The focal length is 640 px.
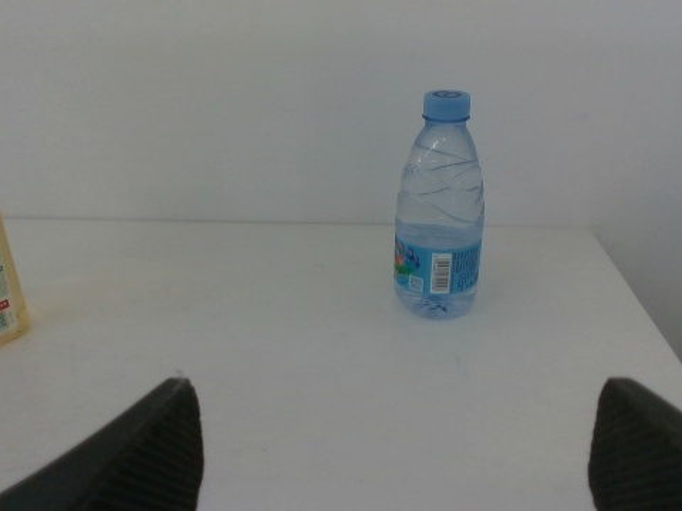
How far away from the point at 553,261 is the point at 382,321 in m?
0.191

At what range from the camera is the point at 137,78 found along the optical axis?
58.8cm

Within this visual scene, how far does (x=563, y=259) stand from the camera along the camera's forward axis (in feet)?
1.908

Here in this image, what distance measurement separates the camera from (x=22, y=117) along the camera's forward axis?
61.1cm

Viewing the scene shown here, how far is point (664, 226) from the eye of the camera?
63.4cm

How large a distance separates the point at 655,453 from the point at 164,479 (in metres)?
0.074

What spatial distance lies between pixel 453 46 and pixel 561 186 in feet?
0.570

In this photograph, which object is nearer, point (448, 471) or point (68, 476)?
point (68, 476)

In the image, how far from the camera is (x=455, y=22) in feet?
1.813

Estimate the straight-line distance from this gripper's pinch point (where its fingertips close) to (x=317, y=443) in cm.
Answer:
25.8

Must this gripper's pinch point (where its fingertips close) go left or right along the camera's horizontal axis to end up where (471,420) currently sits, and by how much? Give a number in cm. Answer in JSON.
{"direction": "right", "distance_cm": 6.8}

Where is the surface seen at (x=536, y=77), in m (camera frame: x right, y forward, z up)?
(0.174, 0.572, 0.159)

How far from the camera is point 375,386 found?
41.2 cm

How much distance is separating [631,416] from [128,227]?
59.8cm

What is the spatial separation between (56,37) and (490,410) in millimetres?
482

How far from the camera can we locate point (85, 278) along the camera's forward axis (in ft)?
1.783

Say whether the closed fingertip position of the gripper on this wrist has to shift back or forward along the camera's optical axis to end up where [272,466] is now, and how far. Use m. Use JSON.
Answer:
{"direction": "forward", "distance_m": 0.229}

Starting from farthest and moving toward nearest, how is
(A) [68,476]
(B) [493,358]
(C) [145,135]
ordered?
(C) [145,135]
(B) [493,358]
(A) [68,476]

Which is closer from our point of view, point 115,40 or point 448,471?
point 448,471

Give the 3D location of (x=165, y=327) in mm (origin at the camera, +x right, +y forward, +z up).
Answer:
(-129, 476, -53)

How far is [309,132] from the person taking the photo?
0.604 meters

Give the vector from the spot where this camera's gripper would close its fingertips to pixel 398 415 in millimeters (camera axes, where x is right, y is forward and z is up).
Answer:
(25, 268, -64)

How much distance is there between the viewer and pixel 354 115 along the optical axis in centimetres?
59.4

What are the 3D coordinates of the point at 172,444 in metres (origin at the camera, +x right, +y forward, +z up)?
(-0.027, 0.104, -0.030)

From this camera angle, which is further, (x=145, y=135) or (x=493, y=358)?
(x=145, y=135)

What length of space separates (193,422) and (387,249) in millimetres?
489

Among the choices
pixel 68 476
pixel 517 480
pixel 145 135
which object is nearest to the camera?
pixel 68 476
